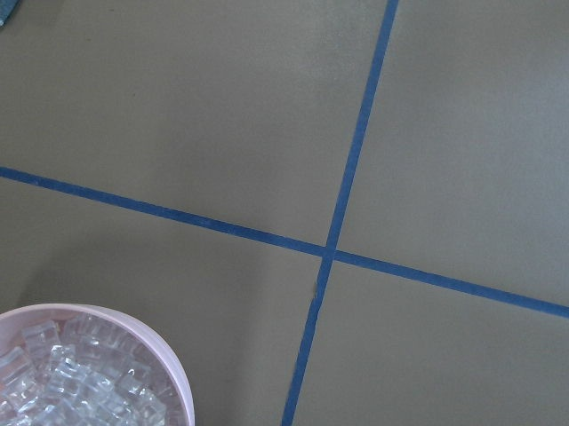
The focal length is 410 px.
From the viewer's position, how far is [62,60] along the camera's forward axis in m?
0.401

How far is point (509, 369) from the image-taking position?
1.245 ft

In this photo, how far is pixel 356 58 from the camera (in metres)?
0.393

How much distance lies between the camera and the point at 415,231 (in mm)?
386

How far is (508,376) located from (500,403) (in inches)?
1.00

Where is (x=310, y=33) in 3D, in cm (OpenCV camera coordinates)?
(2.4, -17.2, 39.5)

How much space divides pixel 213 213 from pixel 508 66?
0.312 meters

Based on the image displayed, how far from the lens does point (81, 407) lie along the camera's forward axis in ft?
1.065

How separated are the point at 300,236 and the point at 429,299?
134 millimetres

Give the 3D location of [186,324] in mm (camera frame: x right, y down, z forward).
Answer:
(-94, 107, 389)

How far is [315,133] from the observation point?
39.1cm

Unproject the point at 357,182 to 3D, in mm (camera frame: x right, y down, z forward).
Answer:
(68, -28, 389)

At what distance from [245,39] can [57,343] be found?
12.66 inches

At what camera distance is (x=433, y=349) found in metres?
0.382

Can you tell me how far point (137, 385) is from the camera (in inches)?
13.04

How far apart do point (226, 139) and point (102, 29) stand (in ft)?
0.537

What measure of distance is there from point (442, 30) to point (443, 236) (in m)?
0.196

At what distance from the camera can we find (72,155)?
1.304 feet
